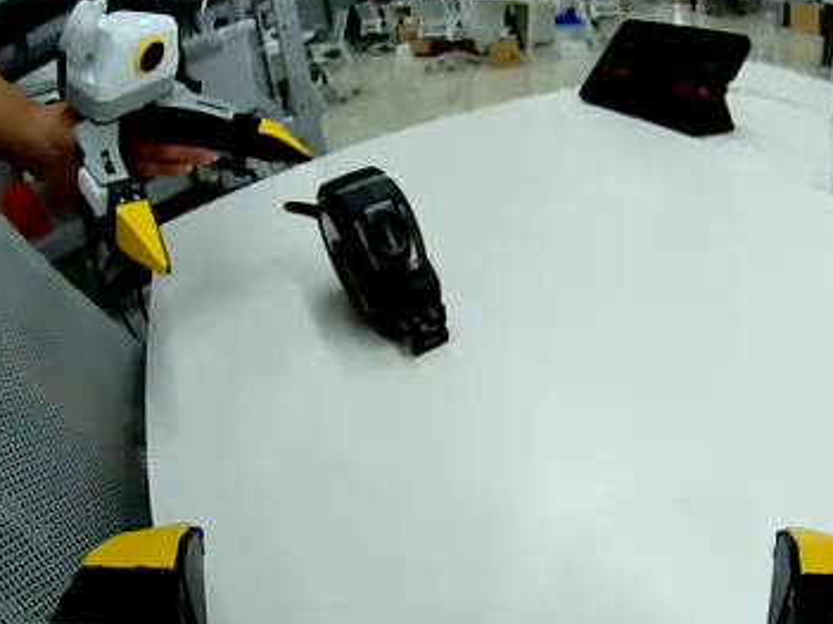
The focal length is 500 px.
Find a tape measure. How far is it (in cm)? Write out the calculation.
Location: (380, 247)
Edges: (331, 181), (443, 343)
Span in pixels = √((443 − 331)² + (343 − 181)²) = 197 px
Actual span ≈ 11.3 cm
Distance from the camera = focal length × actual span ÷ span in pixels = 500 × 11.3 ÷ 197 = 28.7 cm
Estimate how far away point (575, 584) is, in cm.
16.4
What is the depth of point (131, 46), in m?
0.23
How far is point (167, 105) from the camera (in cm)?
28.4
